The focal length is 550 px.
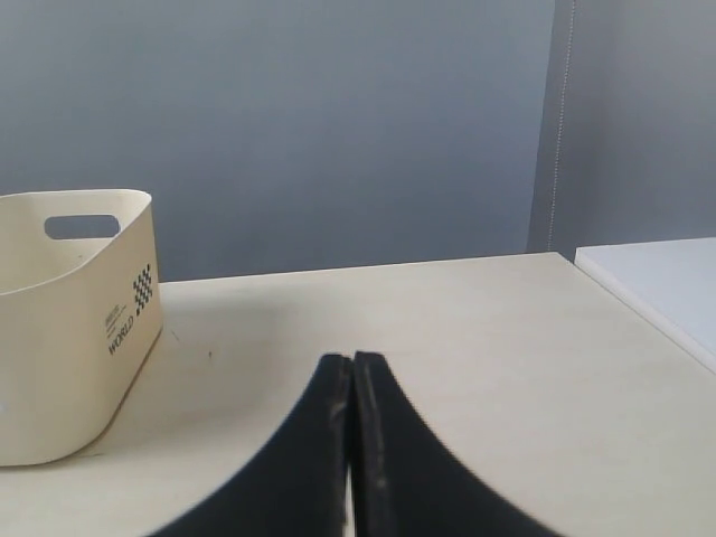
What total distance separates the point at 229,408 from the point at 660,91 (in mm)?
850

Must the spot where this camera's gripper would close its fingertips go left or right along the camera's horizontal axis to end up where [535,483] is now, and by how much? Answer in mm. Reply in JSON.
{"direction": "right", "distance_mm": 122}

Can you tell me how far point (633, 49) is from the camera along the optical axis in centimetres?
93.8

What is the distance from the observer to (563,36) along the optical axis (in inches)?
36.72

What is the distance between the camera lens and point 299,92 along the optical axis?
34.87 inches

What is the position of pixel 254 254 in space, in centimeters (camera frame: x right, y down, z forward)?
(-18.2, 1.6, 98.5)

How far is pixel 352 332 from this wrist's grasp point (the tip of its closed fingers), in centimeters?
44.2

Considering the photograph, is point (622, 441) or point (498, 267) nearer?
point (622, 441)

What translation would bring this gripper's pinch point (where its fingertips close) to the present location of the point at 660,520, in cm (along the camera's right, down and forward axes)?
(19.0, 14.0, 22.7)

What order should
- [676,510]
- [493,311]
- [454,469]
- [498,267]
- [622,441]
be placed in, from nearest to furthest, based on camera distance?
[454,469]
[676,510]
[622,441]
[493,311]
[498,267]

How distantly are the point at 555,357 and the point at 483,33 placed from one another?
0.584 m

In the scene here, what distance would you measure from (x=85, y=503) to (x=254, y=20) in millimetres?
693

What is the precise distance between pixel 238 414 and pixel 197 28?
0.617 m

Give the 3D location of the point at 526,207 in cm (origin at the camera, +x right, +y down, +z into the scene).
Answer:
(31.1, -6.9, 101.3)

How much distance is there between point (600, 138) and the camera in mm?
1031

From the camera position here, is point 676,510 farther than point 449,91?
No

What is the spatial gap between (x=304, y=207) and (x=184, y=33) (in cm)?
32.9

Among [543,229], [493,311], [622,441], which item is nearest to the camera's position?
[622,441]

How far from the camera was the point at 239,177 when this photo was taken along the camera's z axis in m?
0.928

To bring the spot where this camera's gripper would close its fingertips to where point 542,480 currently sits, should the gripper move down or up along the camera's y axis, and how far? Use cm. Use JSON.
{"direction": "down", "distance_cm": 12.9}

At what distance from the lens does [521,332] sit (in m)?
0.551

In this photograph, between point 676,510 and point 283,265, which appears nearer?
point 676,510

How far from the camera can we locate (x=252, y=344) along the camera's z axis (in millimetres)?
548

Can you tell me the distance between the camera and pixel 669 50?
889mm

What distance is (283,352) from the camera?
1.744 feet

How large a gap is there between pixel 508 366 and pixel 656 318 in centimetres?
17.6

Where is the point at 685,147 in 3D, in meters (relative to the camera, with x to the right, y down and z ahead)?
(0.531, -0.159, 0.900)
